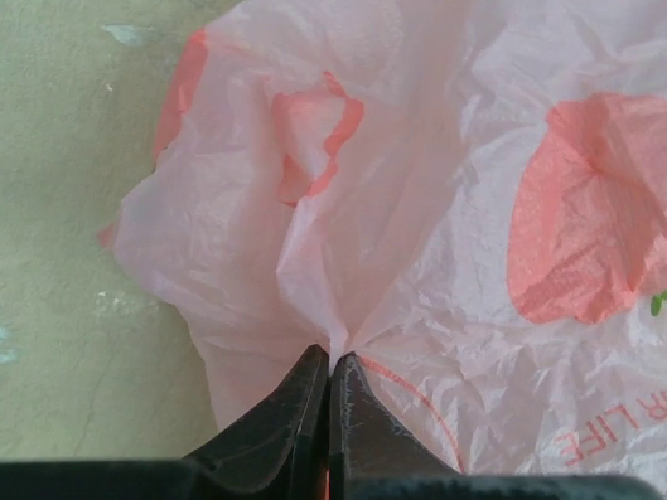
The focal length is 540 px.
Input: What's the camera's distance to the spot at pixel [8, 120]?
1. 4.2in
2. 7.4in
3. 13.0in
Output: 2. 7.4in
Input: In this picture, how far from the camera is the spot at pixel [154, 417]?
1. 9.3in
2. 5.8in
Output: 1. 9.3in
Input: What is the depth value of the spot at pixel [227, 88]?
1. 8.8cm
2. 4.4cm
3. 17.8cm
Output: 3. 17.8cm
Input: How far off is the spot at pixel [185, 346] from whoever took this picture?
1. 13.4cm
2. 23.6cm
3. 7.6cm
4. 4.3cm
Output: 2. 23.6cm
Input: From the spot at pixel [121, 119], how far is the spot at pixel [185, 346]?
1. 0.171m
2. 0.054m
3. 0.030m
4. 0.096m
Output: 4. 0.096m
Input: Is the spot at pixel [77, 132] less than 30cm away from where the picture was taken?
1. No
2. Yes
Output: 2. Yes
